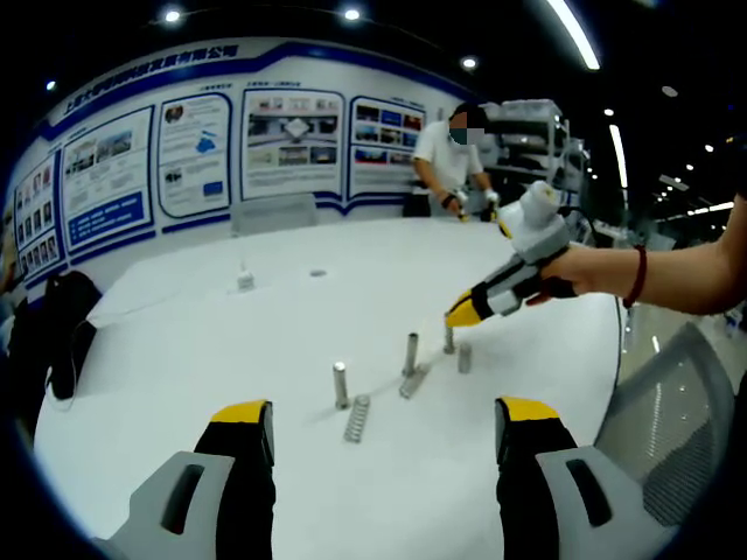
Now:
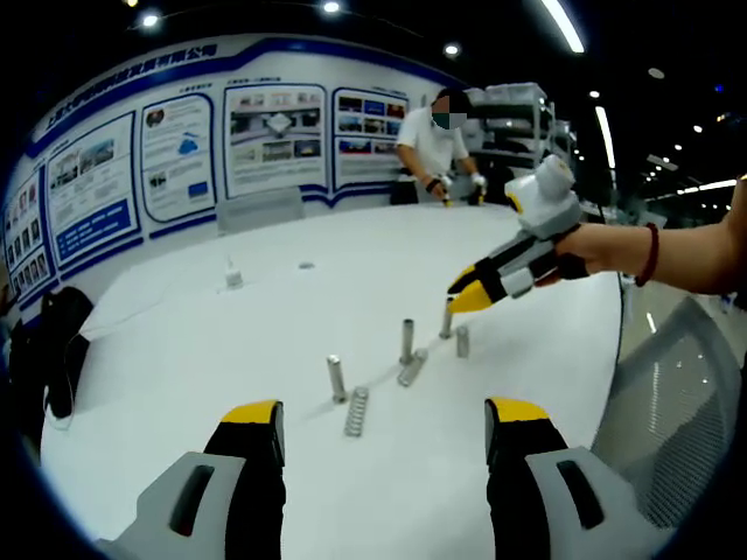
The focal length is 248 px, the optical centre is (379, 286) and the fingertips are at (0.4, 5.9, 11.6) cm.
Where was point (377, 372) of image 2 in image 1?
[379, 382]
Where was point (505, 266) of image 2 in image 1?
[494, 288]
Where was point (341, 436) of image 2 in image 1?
[341, 442]
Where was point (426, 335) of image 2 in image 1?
[429, 349]
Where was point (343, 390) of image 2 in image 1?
[346, 397]
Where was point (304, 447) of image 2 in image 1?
[304, 449]
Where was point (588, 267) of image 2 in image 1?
[576, 289]
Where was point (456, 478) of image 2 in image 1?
[458, 488]
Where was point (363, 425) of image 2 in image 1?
[363, 432]
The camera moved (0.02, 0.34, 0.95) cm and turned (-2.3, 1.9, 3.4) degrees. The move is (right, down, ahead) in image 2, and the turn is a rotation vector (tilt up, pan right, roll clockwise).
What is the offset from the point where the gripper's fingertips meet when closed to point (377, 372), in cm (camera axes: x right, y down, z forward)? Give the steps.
In image 1: (379, 382)
Lens distortion: small
Without the rotation = (379, 382) rotated by (2.3, -1.9, -3.4) degrees = (376, 371)
Disparity in x = 376 - 377 = -1 px, too small to triangulate
Depth ≈ 26.8 cm
Right of the camera ≈ -0.3 cm
Down from the camera ≈ 9.8 cm
From the fingertips = (right, down, depth) - fingertips = (-0.3, 9.8, 26.8) - (0.4, 5.9, 11.6) = (-0.7, 3.9, 15.2) cm
Between the fingers? no
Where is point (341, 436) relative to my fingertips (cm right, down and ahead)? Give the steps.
In image 1: (341, 442)
Lens distortion: too large to triangulate
Depth ≈ 19.4 cm
Right of the camera ≈ -3.5 cm
Down from the camera ≈ 13.8 cm
From the fingertips = (right, down, depth) - fingertips = (-3.5, 13.8, 19.4) - (0.4, 5.9, 11.6) = (-3.9, 7.9, 7.8) cm
Between the fingers? no
